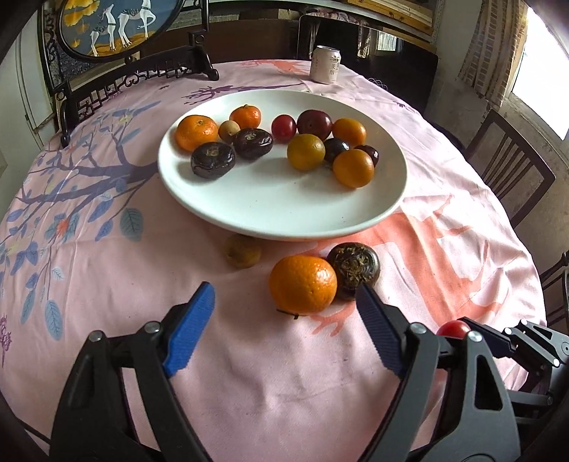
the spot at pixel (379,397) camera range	0.10 m
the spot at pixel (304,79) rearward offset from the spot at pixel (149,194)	0.24 m
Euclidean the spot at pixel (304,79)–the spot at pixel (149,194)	0.43 m
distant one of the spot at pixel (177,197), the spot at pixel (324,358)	the spot at pixel (177,197)
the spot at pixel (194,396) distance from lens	0.10 m
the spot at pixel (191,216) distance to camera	0.17 m
